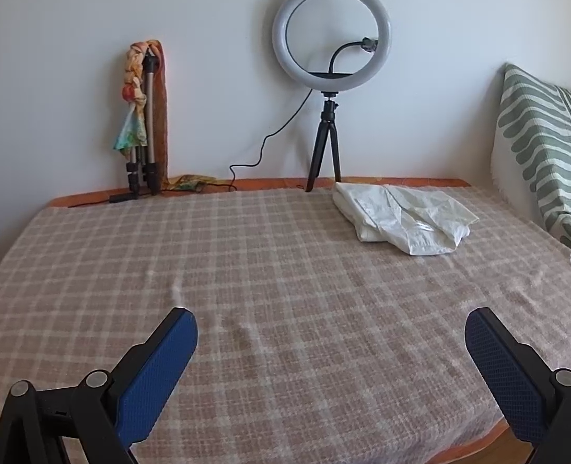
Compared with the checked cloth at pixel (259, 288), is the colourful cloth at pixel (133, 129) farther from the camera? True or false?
true

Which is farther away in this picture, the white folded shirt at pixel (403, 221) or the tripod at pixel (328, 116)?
tripod

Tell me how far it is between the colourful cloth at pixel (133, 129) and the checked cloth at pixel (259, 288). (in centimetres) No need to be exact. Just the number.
43

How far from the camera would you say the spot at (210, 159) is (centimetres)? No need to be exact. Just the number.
72

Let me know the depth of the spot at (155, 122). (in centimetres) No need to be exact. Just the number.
61

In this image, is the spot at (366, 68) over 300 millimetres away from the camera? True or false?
true

